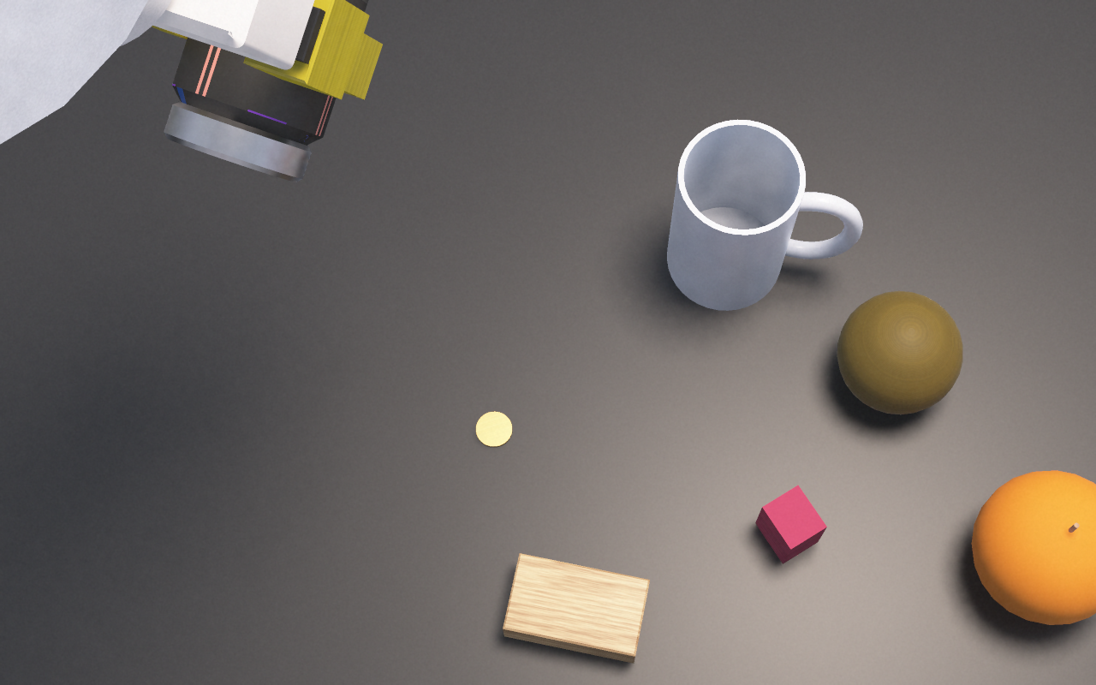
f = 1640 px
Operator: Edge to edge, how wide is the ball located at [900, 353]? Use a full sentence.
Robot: The true width of the ball located at [900, 353] is 6.5 centimeters.
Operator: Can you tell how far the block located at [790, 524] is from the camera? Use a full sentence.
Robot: From the viewpoint of this photo, the block located at [790, 524] is 85.6 centimeters away.
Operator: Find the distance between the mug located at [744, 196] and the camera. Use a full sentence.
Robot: As far as I can tell, the mug located at [744, 196] is 93.4 centimeters from the camera.
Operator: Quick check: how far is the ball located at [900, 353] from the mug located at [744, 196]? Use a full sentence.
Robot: As the crow flies, the ball located at [900, 353] to the mug located at [744, 196] is 13.8 centimeters.
